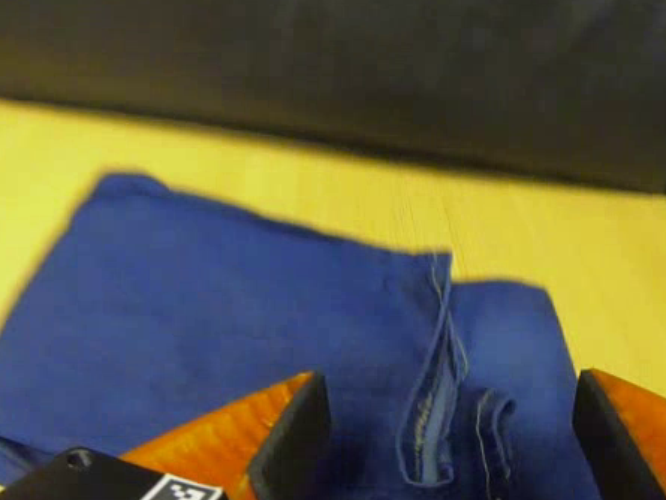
Q1. Please report the distance between the lens and the point at (626, 476). I need it in millimetres. Answer in JSON.
A1. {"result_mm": 83}

Q2. Please report the distance between the lens and the point at (352, 21). I need it in millimetres. Answer in JSON.
A2. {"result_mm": 335}

Q3. Please report the distance between the lens and the point at (95, 366). I need it in millimetres. Answer in JSON.
A3. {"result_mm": 228}

